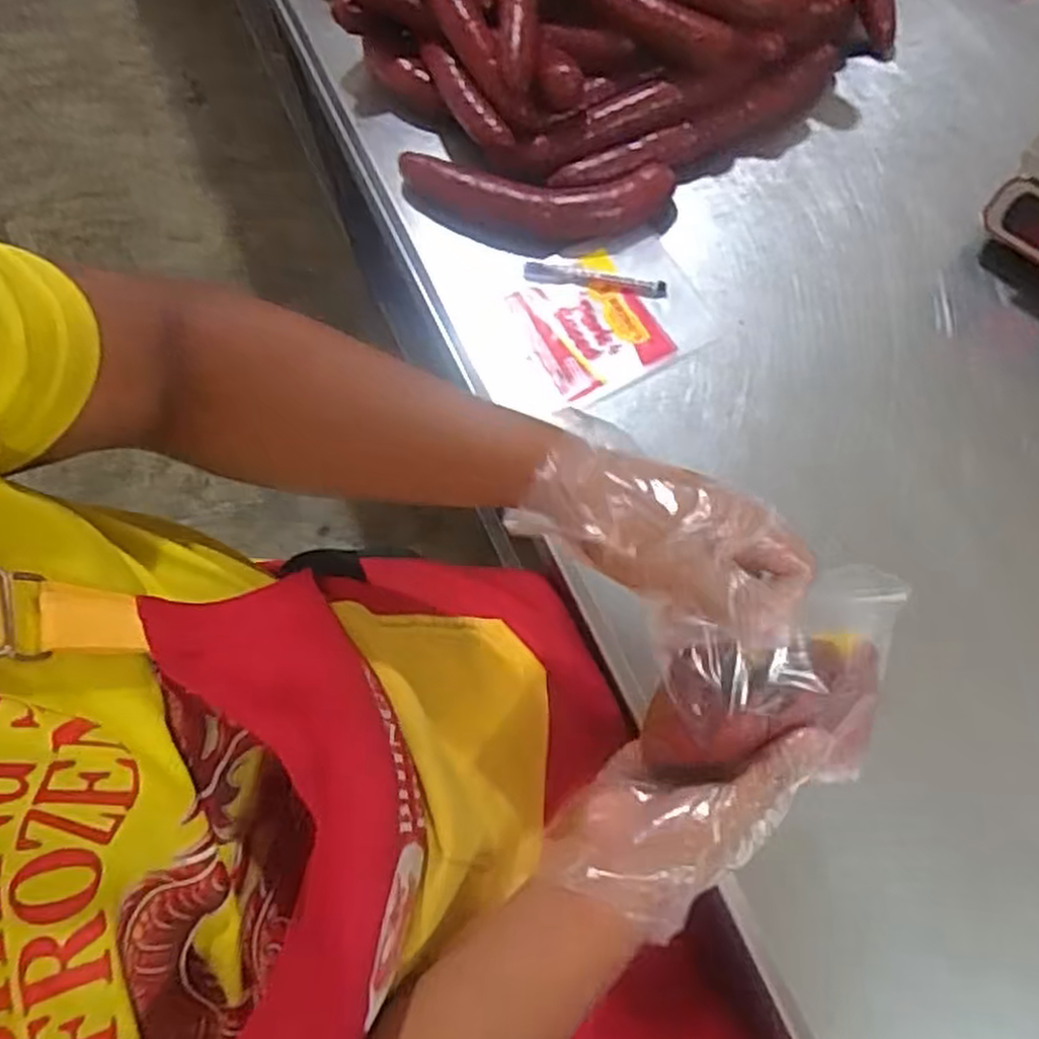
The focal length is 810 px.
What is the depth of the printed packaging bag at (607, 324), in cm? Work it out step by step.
Edge pixels: (524, 359), (683, 274)
Real size ≈ 16.6 cm
Size in the image = √((683 − 524)² + (359 − 274)²) = 180 px
Distance from the camera = focal length × real size ÷ size in the image = 810 × 16.6 ÷ 180 = 74.7 cm
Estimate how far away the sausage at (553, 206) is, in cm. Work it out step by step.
Edge pixels: (403, 184), (671, 197)
Real size ≈ 25.6 cm
Size in the image = √((671 − 403)² + (197 − 184)²) = 268 px
Distance from the camera = focal length × real size ÷ size in the image = 810 × 25.6 ÷ 268 = 77.4 cm
